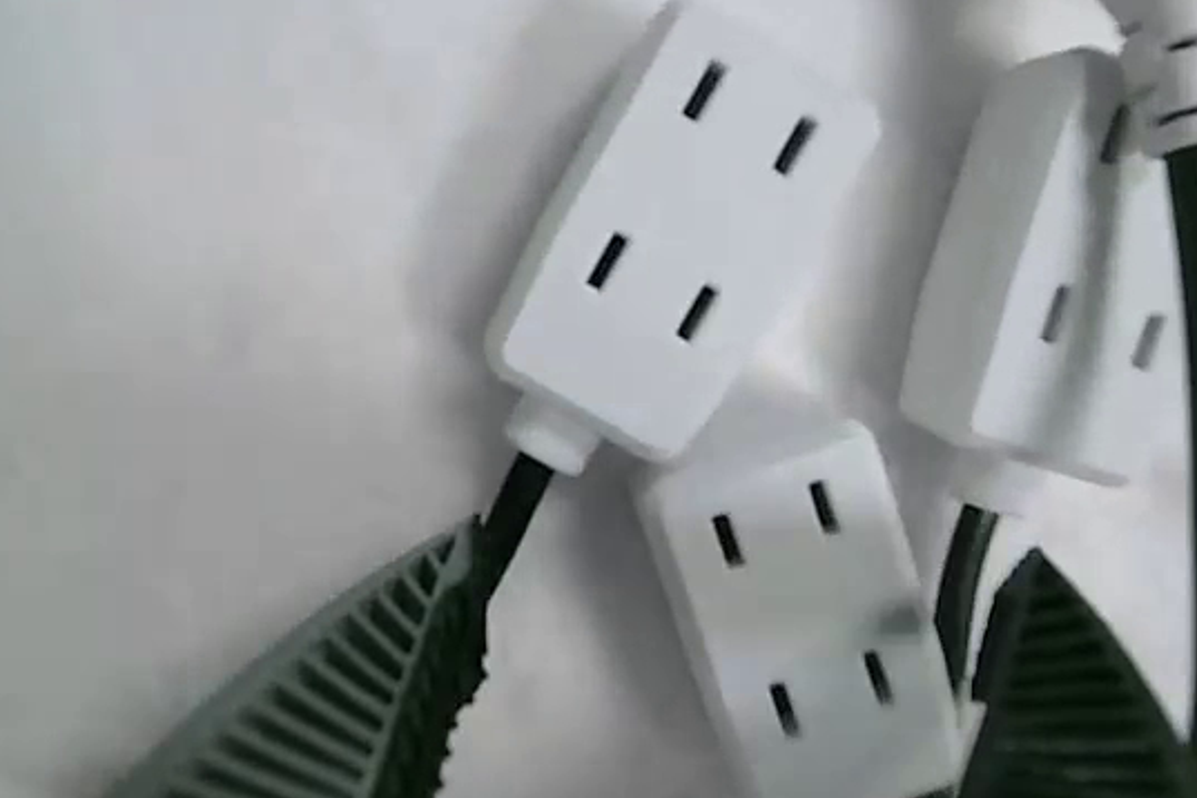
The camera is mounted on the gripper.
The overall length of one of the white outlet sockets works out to 5 cm.
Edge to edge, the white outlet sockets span 3 cm.
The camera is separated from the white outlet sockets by 11 cm.
